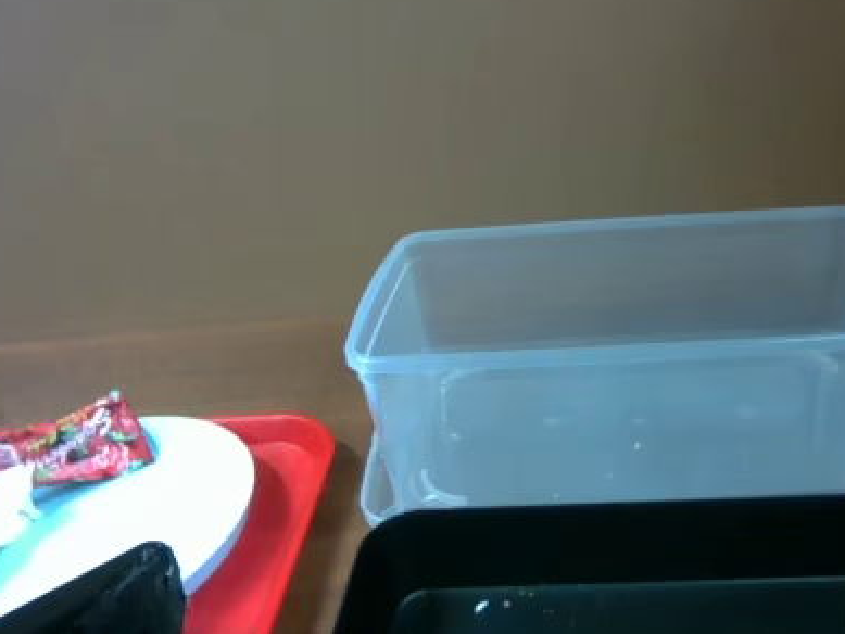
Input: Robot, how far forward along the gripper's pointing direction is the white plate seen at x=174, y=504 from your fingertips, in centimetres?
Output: Roughly 24.0 cm
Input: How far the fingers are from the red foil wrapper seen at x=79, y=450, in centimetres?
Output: Roughly 41.5 cm
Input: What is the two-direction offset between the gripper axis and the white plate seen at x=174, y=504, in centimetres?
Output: 19.4 cm to the left and 18.4 cm down
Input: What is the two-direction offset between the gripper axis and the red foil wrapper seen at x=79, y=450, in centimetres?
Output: 26.3 cm to the left and 17.1 cm down
